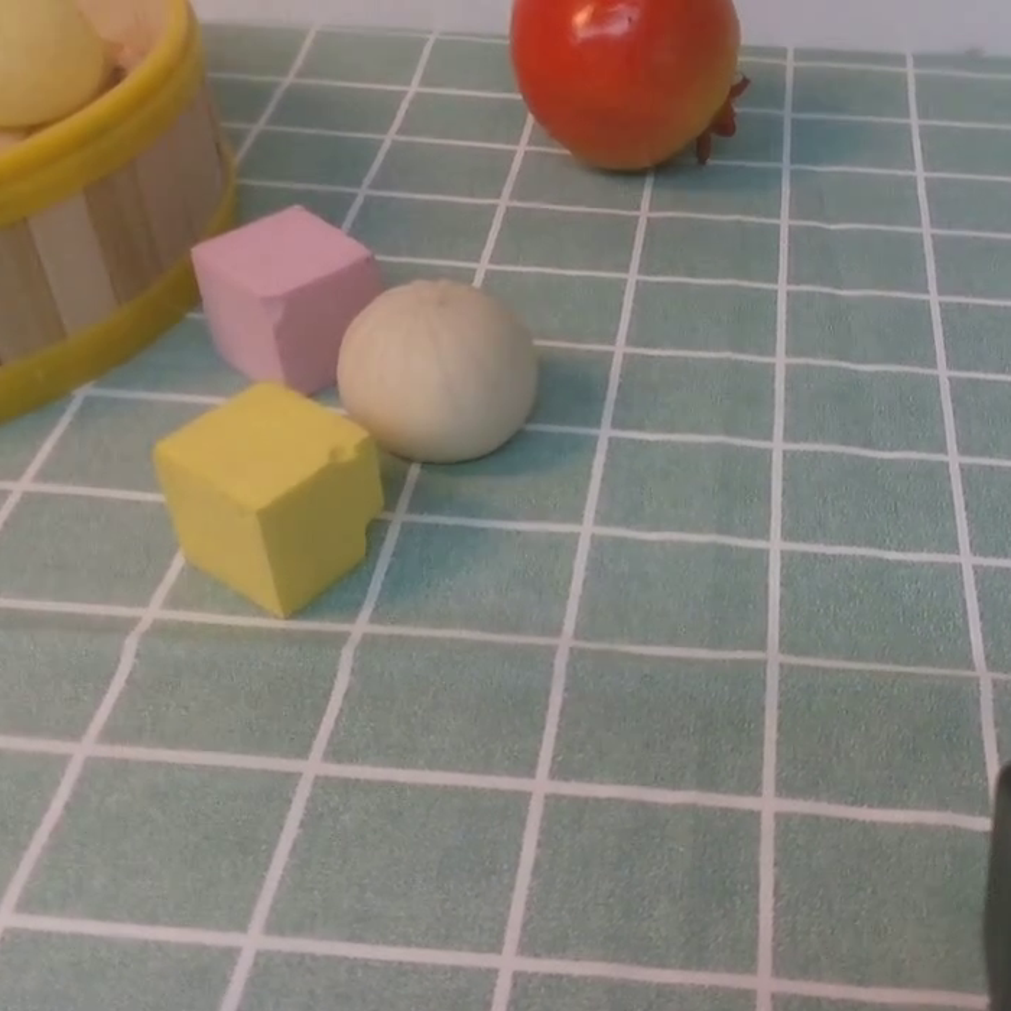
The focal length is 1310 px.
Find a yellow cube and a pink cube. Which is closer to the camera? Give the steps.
Yellow cube: at (266, 467), depth ≈ 29.6 cm
Pink cube: at (291, 279), depth ≈ 35.2 cm
Compare the depths: 29.6 < 35.2
Closer to the camera: yellow cube
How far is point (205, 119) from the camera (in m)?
0.406
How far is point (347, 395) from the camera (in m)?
0.343
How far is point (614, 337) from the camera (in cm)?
40.0
